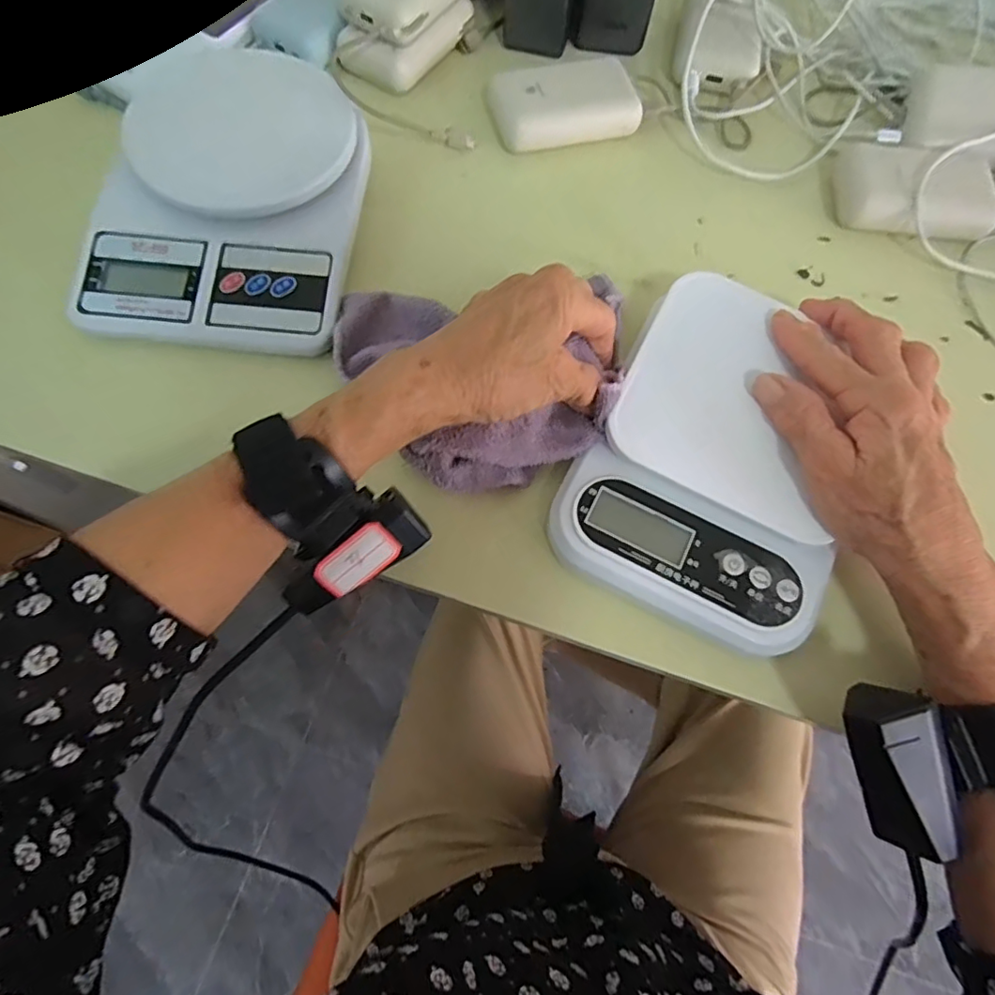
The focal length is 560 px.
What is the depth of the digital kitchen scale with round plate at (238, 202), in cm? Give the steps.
Opposite edges: (260, 48), (193, 345)
Real span ≈ 20.1 cm
Span in pixels = √((260 − 193)² + (345 − 48)²) = 304 px
Depth = focal length × real span / span in pixels = 560 × 20.1 / 304 = 37.0 cm
